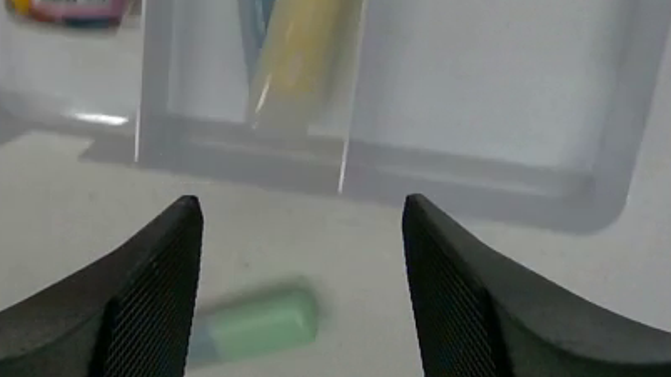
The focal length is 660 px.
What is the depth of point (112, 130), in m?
0.284
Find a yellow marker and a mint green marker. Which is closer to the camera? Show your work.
Yellow marker: at (297, 50), depth ≈ 25.6 cm
Mint green marker: at (267, 322), depth ≈ 28.7 cm
Compare the depths: 25.6 < 28.7
Closer to the camera: yellow marker
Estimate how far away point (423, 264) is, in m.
0.120
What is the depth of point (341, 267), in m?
0.290
